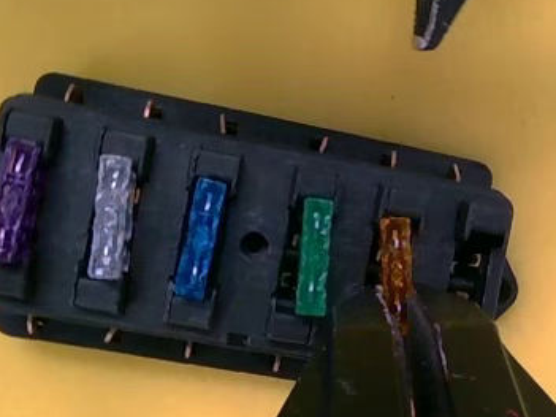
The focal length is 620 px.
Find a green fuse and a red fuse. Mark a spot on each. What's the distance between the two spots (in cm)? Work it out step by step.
Green fuse: pixel (317, 214), depth ≈ 10.3 cm
Red fuse: pixel (395, 230), depth ≈ 10.6 cm
Offset across the image ≈ 1.3 cm
Depth offset = 10.6 - 10.3 = 0.3 cm
Straight-line distance = √(offset across the image² + depth offset²) = √(1.3² + 0.3²) = 1.3 cm
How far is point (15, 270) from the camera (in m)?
0.100
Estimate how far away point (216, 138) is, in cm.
10.5
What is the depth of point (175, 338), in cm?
11.6
